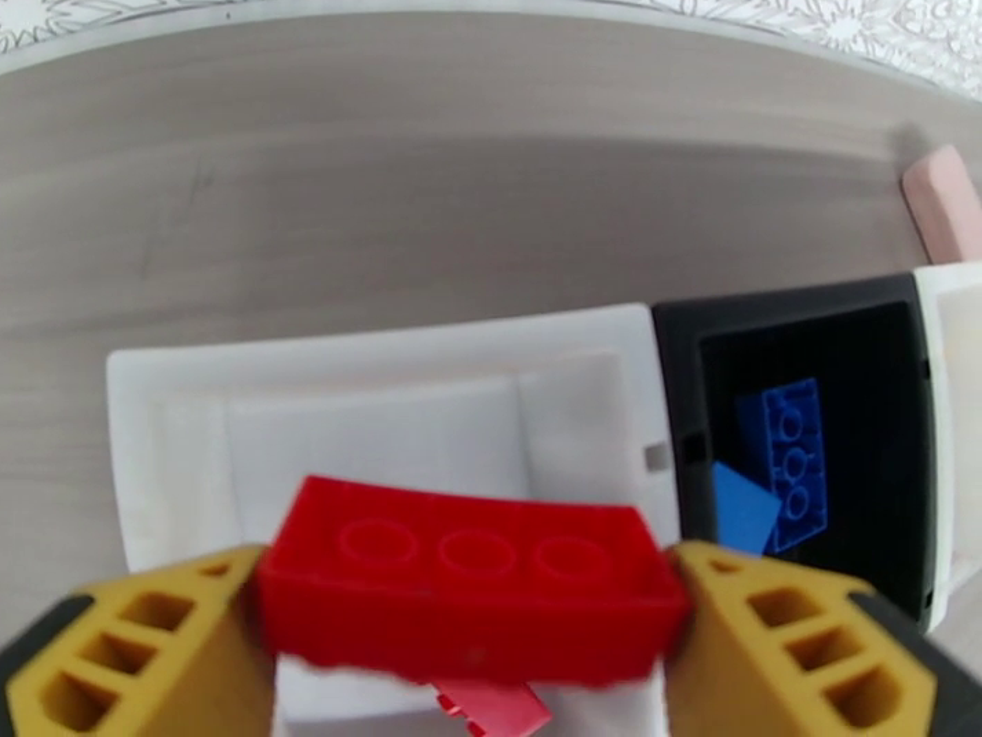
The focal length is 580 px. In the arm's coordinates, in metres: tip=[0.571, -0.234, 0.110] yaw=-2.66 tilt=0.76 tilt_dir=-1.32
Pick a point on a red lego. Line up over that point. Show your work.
Red lego: at (474, 582)
Where the gripper would land: (473, 581)
Error right in the picture ~ -0.004 m
Error up in the picture ~ 0.005 m
Picture right, in the arm's axes = (cos(yaw), sin(yaw)) = (cos(-2.66), sin(-2.66)) = (-0.886, -0.463)
Picture up, in the arm's axes = (-sin(yaw), cos(yaw)) = (0.463, -0.886)
Move = error right * picture right + error up * picture up = -0.004 * (-0.886, -0.463) + 0.005 * (0.463, -0.886) = (0.006, -0.003) m
New position = tip + move = (0.571, -0.234) + (0.006, -0.003) = (0.577, -0.237) m
Length of the move = sqrt(0.006**2 + (-0.003)**2) = 0.007 m
Lined up to begin with (within 0.02 m)? 0.007 < 0.02, so yes
